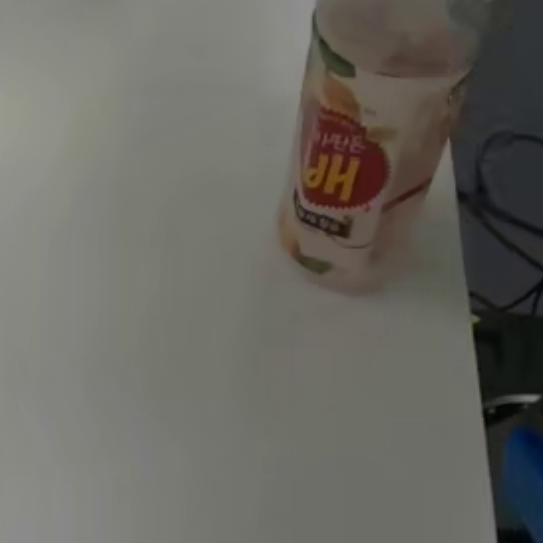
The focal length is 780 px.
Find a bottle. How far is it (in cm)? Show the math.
Pixel: (394, 44)
Opposite edges: (313, 36), (462, 85)
Apparent span = √((462 - 313)² + (85 - 36)²) = 157 px
Actual span ≈ 6.1 cm
Distance from the camera = focal length × actual span / apparent span = 780 × 6.1 / 157 = 30.3 cm
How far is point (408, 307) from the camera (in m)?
0.39
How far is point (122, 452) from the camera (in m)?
0.34
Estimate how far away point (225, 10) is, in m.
0.54
